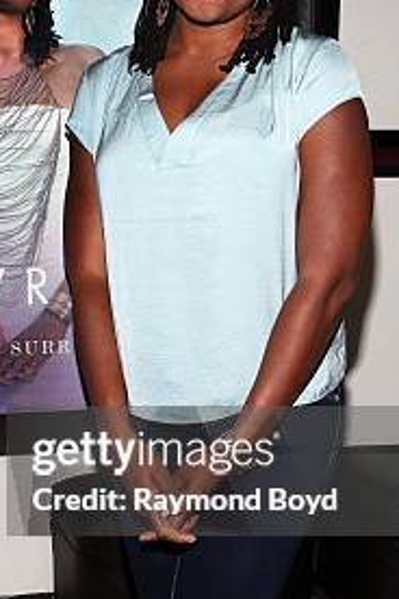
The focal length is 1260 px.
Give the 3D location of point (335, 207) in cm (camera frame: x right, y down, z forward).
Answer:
(19, -13, 181)

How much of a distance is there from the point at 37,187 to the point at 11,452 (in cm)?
78

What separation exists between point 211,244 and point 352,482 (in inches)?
54.4

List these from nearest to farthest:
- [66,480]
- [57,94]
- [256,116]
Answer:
[256,116] → [57,94] → [66,480]

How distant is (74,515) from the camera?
2833mm

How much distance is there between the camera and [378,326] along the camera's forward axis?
3194 millimetres

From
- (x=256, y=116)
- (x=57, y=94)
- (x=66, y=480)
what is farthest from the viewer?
(x=66, y=480)

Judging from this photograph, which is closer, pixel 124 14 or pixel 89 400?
pixel 89 400

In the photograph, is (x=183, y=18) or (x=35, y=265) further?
(x=35, y=265)

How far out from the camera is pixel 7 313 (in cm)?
235

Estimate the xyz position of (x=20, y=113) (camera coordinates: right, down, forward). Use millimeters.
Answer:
(-326, -339, 2279)

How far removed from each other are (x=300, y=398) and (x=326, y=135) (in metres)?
0.38

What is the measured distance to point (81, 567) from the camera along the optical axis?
2.78 m

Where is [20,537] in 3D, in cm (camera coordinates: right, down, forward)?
(-44, 58, 310)

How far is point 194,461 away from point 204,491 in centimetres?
5

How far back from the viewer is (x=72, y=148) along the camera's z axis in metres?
1.95

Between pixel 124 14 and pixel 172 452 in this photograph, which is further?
pixel 124 14

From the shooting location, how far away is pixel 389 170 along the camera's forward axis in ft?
10.0

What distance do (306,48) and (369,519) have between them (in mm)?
1431

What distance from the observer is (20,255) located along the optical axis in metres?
2.34

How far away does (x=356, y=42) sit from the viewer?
9.85 feet

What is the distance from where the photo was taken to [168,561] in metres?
1.85

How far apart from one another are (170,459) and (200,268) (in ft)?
0.96
